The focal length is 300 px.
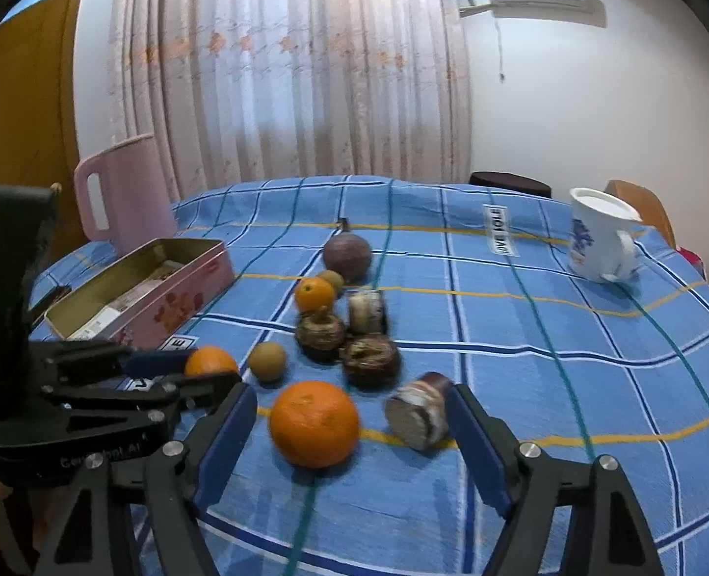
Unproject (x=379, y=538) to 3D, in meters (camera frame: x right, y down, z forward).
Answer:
(0.012, 0.109, 0.098)

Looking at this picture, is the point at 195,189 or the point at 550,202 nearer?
the point at 550,202

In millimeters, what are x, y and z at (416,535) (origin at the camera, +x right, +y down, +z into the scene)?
(28, 108, 97)

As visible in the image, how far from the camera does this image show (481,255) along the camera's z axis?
342 mm

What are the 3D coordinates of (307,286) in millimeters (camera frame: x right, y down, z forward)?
(-36, -1, 229)

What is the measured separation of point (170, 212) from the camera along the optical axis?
0.493 meters

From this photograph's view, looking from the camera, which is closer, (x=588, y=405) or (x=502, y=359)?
(x=588, y=405)

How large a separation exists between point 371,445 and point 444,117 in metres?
2.275

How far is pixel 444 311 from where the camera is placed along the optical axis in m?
0.246

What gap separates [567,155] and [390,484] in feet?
8.388

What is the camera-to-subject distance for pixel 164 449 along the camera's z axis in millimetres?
63

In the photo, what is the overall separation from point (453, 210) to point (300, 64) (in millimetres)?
1234

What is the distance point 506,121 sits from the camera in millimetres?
1947

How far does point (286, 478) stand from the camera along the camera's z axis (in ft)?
0.417

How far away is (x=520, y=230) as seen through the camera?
368 mm

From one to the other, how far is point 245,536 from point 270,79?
57.35 inches

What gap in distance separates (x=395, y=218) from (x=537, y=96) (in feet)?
7.623

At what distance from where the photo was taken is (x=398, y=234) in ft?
1.304

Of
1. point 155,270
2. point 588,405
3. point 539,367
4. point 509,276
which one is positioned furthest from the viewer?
point 155,270

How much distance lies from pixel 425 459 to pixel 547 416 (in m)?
0.081

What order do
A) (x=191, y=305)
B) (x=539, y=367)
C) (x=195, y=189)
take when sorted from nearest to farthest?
(x=539, y=367) → (x=191, y=305) → (x=195, y=189)

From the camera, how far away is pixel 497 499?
0.192ft

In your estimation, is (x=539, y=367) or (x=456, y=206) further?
(x=456, y=206)
